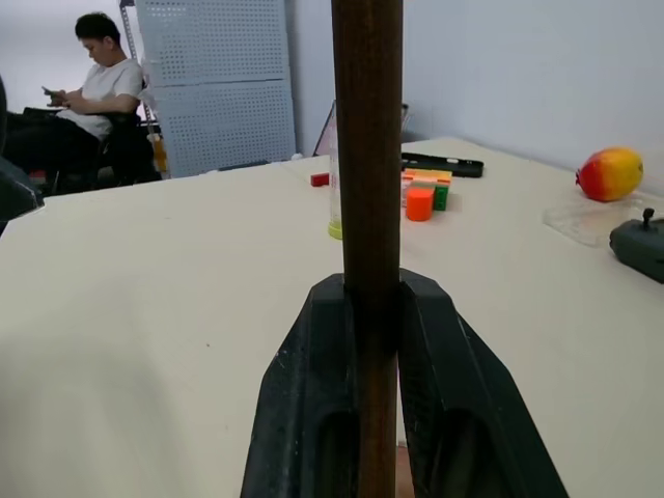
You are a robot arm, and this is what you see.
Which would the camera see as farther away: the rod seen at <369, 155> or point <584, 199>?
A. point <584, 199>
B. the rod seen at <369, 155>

A

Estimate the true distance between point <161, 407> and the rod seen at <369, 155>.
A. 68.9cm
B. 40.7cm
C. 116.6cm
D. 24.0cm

D

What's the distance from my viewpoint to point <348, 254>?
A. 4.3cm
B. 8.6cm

B

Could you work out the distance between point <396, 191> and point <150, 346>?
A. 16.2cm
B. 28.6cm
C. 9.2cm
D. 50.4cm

B

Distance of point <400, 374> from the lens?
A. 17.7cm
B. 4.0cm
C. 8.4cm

C

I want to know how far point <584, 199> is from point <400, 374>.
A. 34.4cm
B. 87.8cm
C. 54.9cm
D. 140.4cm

C

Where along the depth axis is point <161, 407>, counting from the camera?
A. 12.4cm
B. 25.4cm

B

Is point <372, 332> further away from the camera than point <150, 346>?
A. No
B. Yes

A

